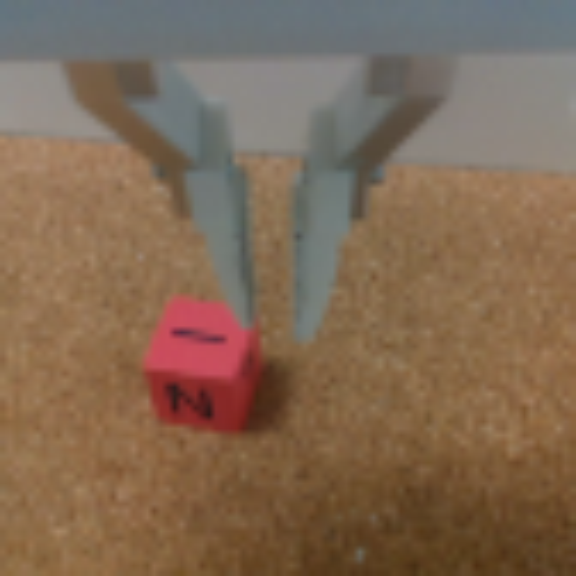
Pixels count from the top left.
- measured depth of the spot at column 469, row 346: 30.2 cm
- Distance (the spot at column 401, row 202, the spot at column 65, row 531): 21.4 cm
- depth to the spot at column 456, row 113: 35.9 cm
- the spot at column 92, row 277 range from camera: 33.5 cm
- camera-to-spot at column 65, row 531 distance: 25.4 cm
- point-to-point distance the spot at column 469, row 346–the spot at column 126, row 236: 17.1 cm
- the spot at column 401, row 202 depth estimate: 36.2 cm
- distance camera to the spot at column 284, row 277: 33.2 cm
